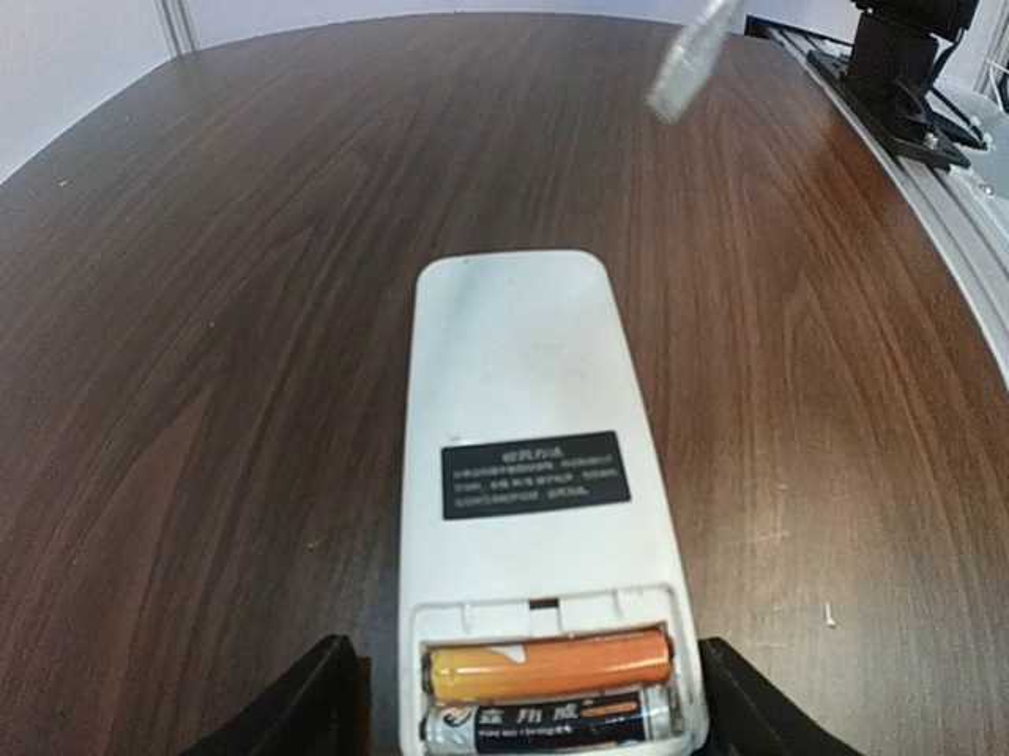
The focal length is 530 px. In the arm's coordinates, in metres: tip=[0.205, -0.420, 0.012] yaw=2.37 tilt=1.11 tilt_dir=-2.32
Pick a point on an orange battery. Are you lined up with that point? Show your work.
Orange battery: pixel (541, 668)
Spot straight below the gripper: (523, 667)
Error right in the image: about 0.004 m
Error up in the image: about -0.002 m
Image right, in the arm's axes = (cos(yaw), sin(yaw)) = (cos(2.37), sin(2.37)) = (-0.717, 0.697)
Image up, in the arm's axes = (-sin(yaw), cos(yaw)) = (-0.697, -0.717)
Move = error right * image right + error up * image up = 0.004 * (-0.717, 0.697) + (-0.002) * (-0.697, -0.717) = (-0.001, 0.004) m
Goal = tip + move = (0.205, -0.420) + (-0.001, 0.004) = (0.204, -0.416) m
Distance to move = sqrt((-0.001)^2 + 0.004^2) = 0.004 m
Lined up (within 0.02 m)? 0.004 < 0.02, so yes
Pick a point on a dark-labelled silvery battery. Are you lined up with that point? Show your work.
Dark-labelled silvery battery: pixel (639, 715)
Spot straight below the gripper: (523, 667)
Error right in the image: about 0.020 m
Error up in the image: about -0.012 m
Image right, in the arm's axes = (cos(yaw), sin(yaw)) = (cos(2.37), sin(2.37)) = (-0.717, 0.697)
Image up, in the arm's axes = (-sin(yaw), cos(yaw)) = (-0.697, -0.717)
Move = error right * image right + error up * image up = 0.020 * (-0.717, 0.697) + (-0.012) * (-0.697, -0.717) = (-0.006, 0.023) m
Goal = tip + move = (0.205, -0.420) + (-0.006, 0.023) = (0.199, -0.397) m
Distance to move = sqrt((-0.006)^2 + 0.023^2) = 0.024 m
Lined up (within 0.02 m)? 0.024 >= 0.02, so no
